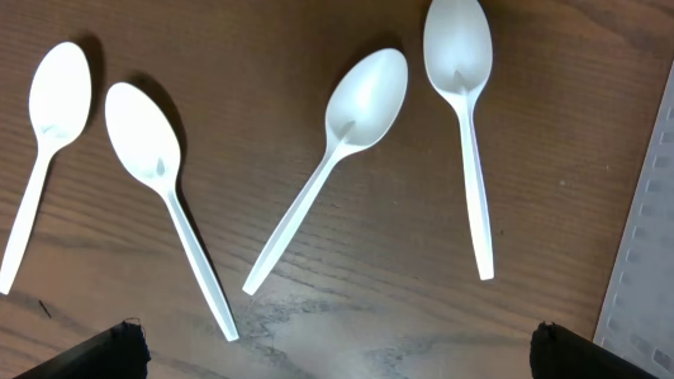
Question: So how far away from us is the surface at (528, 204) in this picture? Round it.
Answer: 24cm

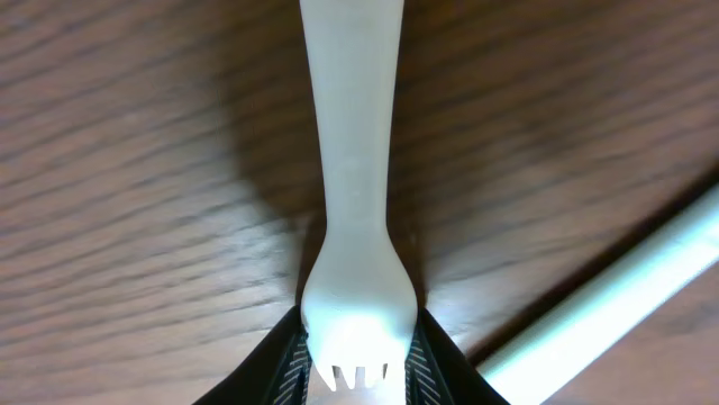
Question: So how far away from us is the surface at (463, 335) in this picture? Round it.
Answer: 10cm

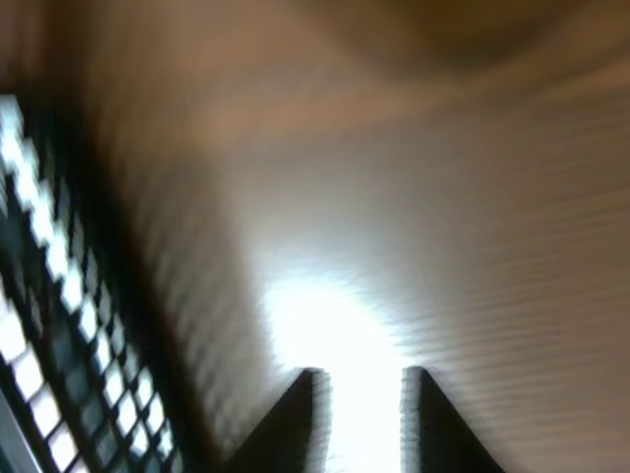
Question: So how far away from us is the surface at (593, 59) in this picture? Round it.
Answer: 16cm

